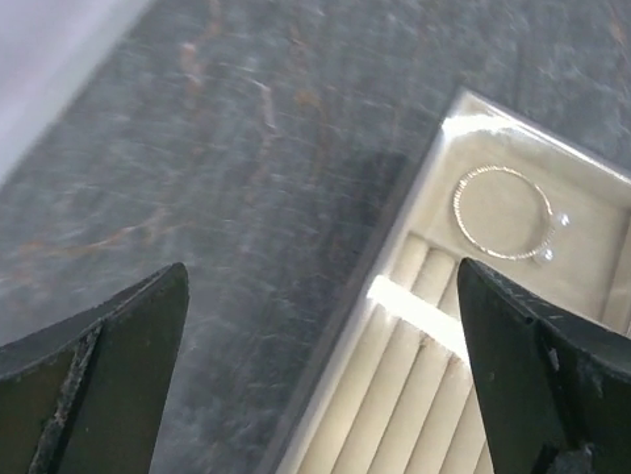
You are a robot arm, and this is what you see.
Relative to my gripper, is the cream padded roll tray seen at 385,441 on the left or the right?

right

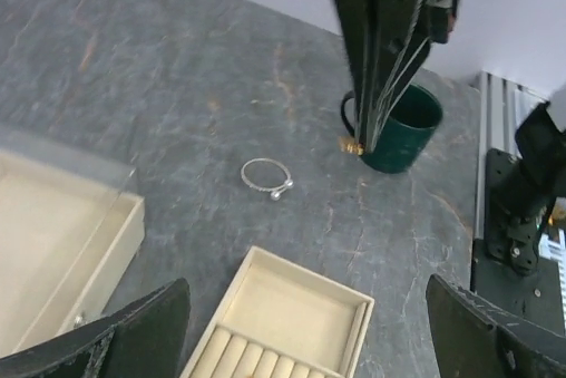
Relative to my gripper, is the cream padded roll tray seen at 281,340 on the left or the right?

left

